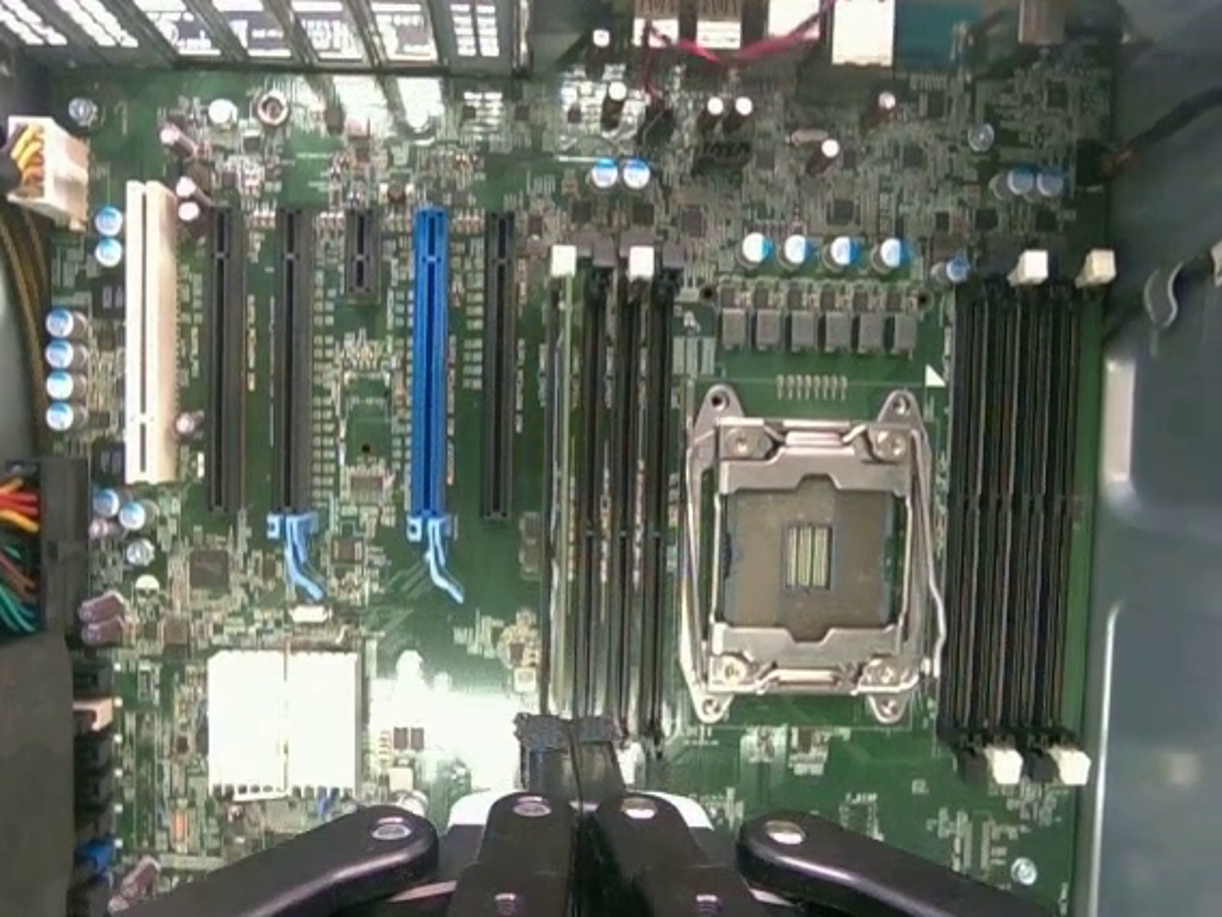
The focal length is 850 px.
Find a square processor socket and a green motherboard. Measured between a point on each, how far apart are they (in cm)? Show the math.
Square processor socket: pixel (807, 560), depth ≈ 25.9 cm
Green motherboard: pixel (334, 646), depth ≈ 26.1 cm
Difference in the image plane ≈ 14.8 cm
Depth difference = 26.1 - 25.9 = 0.2 cm
Total distance = sqrt(difference in the image plane^2 + depth difference^2) = sqrt(14.8^2 + 0.2^2) = 14.8 cm
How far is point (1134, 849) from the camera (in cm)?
24.9
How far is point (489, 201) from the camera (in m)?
0.256
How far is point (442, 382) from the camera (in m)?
0.253
